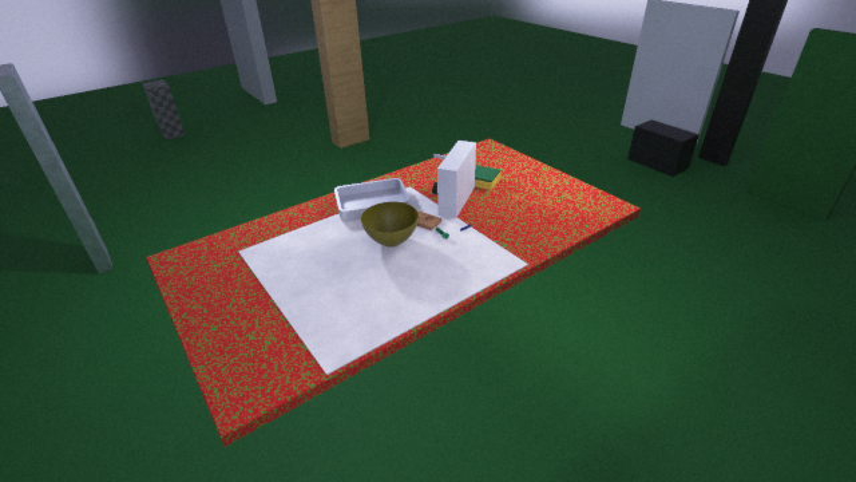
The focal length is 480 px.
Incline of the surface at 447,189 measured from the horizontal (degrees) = 90 degrees
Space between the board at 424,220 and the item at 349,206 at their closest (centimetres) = 3.4 cm
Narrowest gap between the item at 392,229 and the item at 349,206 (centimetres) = 5.9 cm
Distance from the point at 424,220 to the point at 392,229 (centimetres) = 8.5 cm
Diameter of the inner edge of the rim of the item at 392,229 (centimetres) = 12.8 cm
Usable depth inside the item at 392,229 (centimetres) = 6.2 cm
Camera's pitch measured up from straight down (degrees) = 55 degrees
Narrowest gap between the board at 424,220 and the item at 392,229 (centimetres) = 3.8 cm
